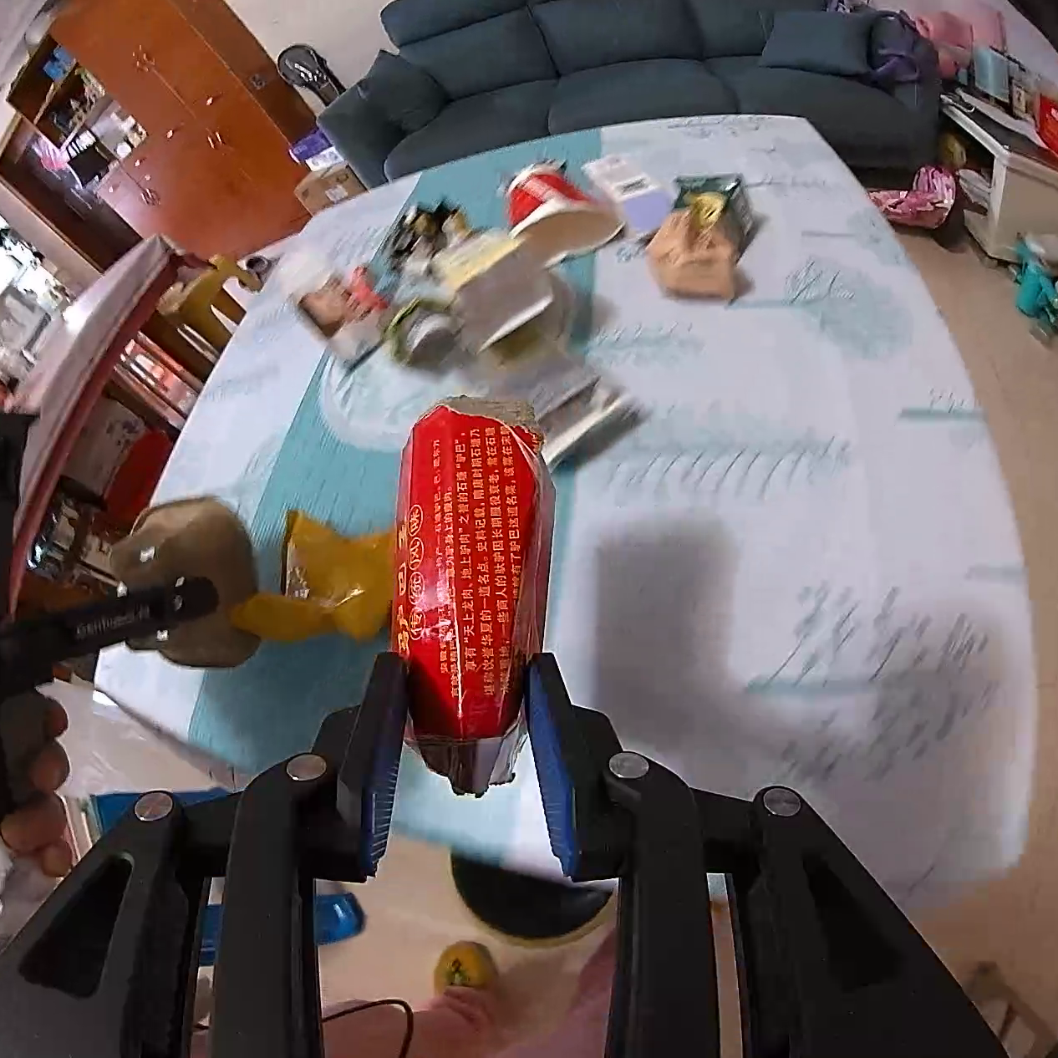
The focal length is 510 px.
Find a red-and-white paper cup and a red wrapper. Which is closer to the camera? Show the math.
Red-and-white paper cup: at (554, 215), depth ≈ 28.5 cm
Red wrapper: at (475, 486), depth ≈ 10.7 cm
Compare the depths: 10.7 < 28.5
Answer: red wrapper
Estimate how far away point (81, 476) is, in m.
1.477
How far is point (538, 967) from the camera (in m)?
0.632
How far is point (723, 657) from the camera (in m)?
0.168
